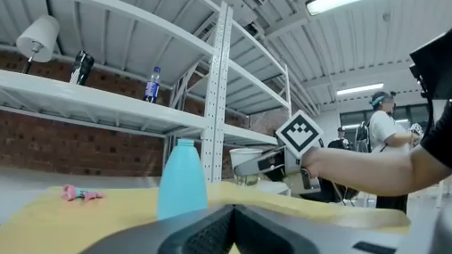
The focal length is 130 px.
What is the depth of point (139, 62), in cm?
74.3
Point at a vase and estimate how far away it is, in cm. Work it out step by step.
Pixel: (181, 179)
Endpoints: (161, 179), (204, 179)
Span in the image = 204 - 161 = 43 px
Real span ≈ 6.5 cm
Distance from the camera = focal length * real span / span in the image = 130 * 6.5 / 43 = 19.7 cm
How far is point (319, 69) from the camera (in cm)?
267.6
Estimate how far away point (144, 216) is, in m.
0.20
